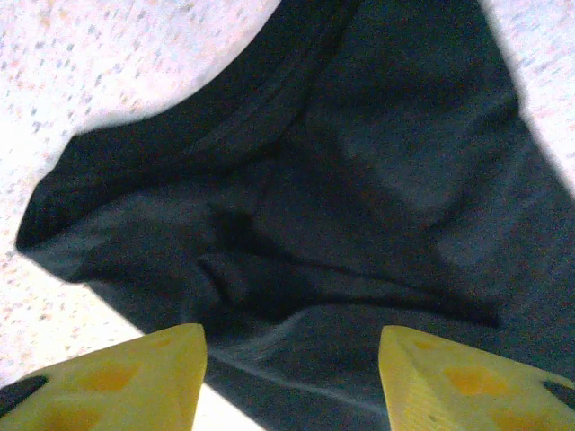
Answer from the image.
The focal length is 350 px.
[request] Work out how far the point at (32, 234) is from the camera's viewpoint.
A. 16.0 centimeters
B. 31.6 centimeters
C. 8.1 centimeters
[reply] A
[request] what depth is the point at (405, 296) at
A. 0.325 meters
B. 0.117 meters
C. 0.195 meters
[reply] C
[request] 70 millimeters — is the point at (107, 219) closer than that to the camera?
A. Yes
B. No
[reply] B
